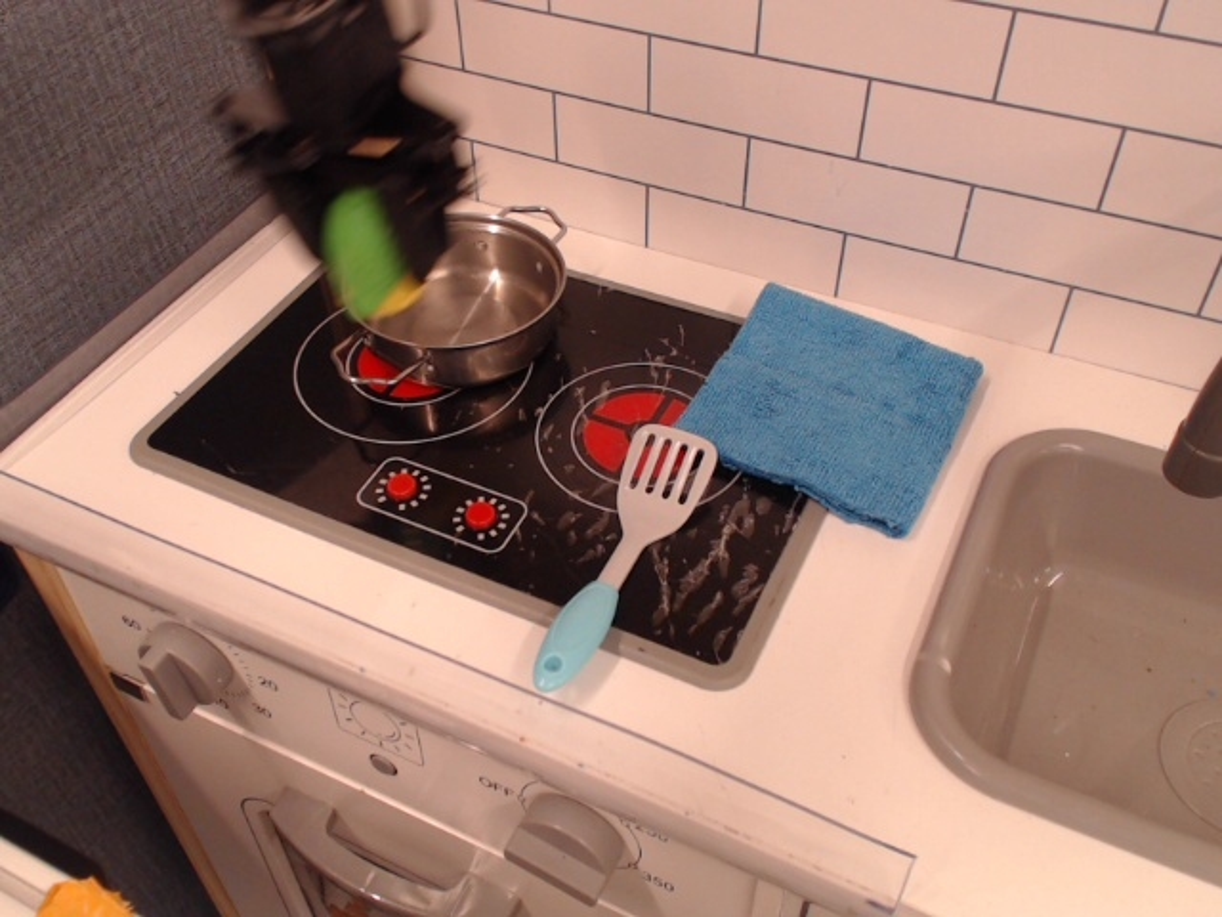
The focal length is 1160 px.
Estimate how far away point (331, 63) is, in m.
0.386
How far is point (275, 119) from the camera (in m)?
0.419
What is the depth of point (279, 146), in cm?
43.0
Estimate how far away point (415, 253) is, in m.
0.437
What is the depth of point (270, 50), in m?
0.385
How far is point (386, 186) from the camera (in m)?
0.413
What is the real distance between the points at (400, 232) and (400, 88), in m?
0.051
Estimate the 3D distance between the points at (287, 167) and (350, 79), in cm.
5.0
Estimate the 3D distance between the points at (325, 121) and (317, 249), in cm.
6.7
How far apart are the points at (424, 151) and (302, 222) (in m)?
0.064
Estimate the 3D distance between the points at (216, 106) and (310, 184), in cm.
4.3
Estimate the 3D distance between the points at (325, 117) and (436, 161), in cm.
4.1
